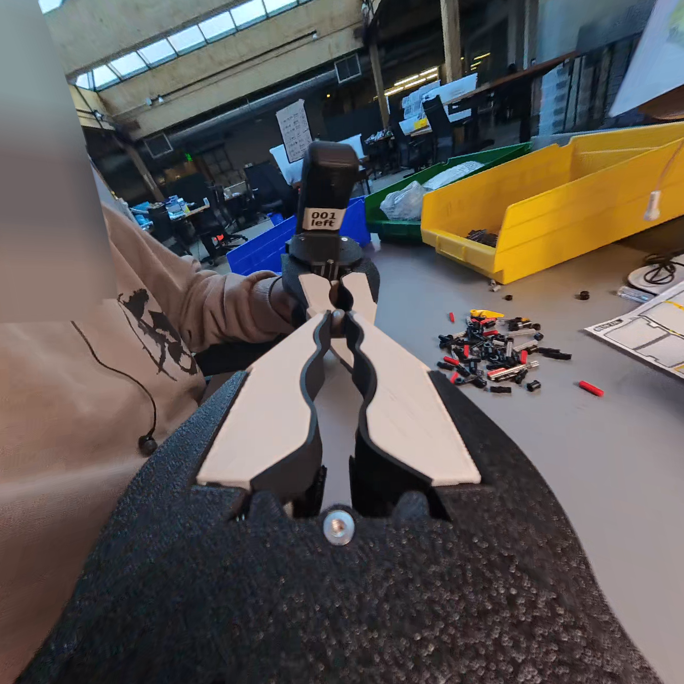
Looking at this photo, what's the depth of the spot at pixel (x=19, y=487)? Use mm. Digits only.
173
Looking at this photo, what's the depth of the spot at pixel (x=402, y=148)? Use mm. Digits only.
4196
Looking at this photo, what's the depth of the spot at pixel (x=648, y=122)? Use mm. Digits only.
3077
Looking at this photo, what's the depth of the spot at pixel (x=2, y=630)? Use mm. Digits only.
150
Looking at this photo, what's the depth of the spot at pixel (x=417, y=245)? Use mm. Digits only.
594
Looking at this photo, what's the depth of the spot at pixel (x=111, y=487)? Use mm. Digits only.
213
